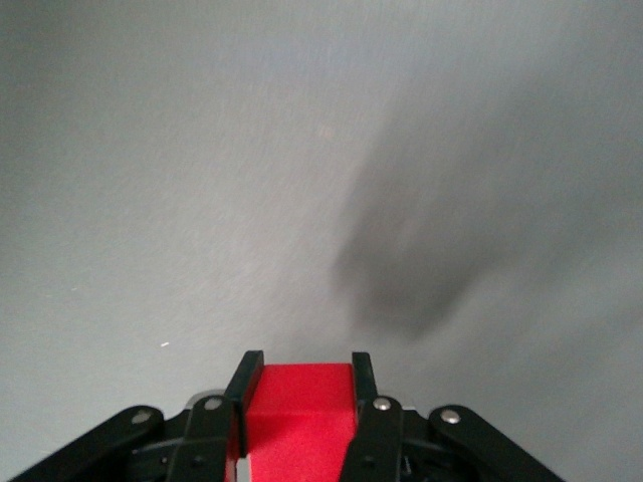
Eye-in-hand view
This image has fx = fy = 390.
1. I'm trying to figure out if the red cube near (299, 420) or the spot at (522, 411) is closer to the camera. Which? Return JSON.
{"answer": "red cube near (299, 420)"}
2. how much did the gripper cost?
i can't tell its price from a photo.
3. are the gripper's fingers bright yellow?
no, they're black
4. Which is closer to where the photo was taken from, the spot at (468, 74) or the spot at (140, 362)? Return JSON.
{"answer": "spot at (468, 74)"}
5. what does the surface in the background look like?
plain, smooth and grey
